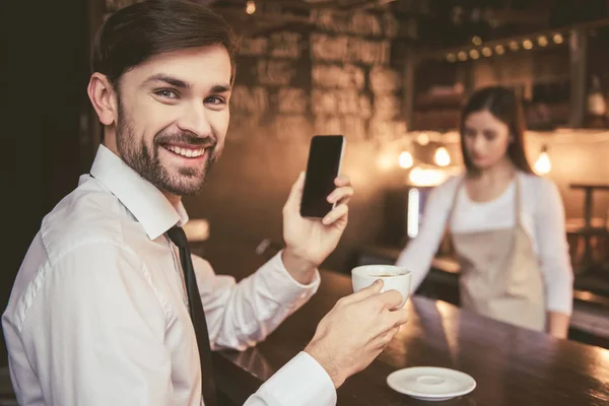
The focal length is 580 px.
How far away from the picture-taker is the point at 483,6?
431 cm

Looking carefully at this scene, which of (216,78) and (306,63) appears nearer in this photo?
(216,78)

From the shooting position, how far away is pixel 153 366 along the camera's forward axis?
0.93 meters

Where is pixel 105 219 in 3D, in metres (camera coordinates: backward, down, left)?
(-1.03, 0.03, 0.35)

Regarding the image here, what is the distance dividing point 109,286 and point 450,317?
1242 mm

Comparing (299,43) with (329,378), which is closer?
(329,378)

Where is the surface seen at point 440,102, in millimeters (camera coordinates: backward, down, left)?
(-4707, -816, -1095)

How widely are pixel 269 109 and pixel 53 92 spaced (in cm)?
155

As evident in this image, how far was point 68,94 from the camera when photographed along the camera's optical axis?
141 inches

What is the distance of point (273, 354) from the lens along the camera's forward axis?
5.08 ft

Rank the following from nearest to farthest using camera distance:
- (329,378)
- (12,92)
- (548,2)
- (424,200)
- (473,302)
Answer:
(329,378) < (473,302) < (12,92) < (548,2) < (424,200)

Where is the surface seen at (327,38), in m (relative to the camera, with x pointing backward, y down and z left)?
(-4.67, -1.32, -0.18)

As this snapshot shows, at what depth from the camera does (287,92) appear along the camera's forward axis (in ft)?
14.9

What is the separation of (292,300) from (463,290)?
1.36 meters

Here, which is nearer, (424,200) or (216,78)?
(216,78)

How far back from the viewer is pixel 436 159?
16.8 feet

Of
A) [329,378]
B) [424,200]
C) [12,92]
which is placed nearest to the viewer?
[329,378]

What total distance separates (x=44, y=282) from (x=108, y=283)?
11 cm

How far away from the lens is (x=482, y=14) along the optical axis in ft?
14.1

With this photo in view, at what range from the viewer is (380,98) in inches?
196

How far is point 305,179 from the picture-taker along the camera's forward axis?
1.58m

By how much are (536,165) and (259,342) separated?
3.27 metres

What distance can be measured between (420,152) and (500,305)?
2.85m
